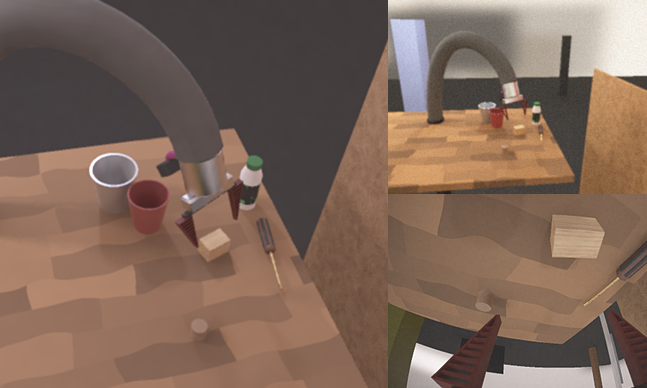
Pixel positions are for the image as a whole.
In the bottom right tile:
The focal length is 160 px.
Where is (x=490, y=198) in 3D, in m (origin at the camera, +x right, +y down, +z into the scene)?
(-0.032, -0.095, 0.142)

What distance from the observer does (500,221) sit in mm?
162

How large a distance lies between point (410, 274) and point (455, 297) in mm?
100

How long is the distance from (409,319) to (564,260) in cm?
135.4

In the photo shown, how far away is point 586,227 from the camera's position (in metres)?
0.127

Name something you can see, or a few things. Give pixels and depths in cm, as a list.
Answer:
- screwdriver [633,263]: 16.3 cm
- block [575,236]: 13.0 cm
- cylinder [484,300]: 24.6 cm

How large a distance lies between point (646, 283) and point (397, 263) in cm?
79.8

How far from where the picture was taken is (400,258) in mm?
220

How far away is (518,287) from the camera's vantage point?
9.71 inches

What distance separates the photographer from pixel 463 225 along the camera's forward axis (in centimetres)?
17.0

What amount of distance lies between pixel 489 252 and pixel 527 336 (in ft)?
0.900

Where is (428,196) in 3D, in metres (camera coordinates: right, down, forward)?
(-0.112, -0.104, 0.140)

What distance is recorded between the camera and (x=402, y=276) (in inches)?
10.16

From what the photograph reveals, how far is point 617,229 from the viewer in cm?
14.8

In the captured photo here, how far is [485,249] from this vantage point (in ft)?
0.640
